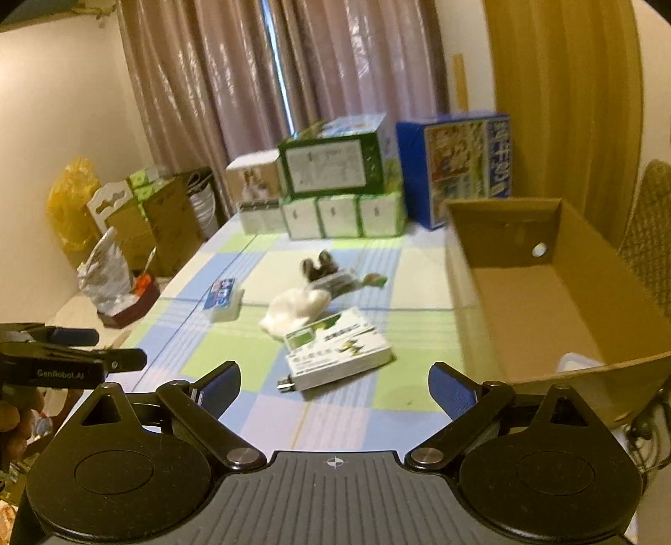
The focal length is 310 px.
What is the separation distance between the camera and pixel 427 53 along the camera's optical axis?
3.659 feet

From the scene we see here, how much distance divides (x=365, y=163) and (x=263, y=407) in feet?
1.495

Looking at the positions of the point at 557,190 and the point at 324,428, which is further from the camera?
the point at 557,190

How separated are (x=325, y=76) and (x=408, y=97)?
16.64 inches

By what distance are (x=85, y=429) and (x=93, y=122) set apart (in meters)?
2.173

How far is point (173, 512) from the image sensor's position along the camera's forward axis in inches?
1.48

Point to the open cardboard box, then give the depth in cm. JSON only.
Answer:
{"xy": [545, 294], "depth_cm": 42.4}

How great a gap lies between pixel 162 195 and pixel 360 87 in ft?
3.492

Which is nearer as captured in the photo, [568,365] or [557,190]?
[568,365]

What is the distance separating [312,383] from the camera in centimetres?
35.7

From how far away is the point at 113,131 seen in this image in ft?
4.788

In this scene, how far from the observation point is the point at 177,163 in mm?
1782

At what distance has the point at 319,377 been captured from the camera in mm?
358

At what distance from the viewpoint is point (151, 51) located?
1.256 meters

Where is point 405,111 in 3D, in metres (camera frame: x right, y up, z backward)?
(0.356, 0.898, -1.369)

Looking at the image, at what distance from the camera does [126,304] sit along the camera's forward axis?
3.400 feet

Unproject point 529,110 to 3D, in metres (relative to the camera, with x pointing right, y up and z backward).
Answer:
(0.485, 0.449, -0.576)
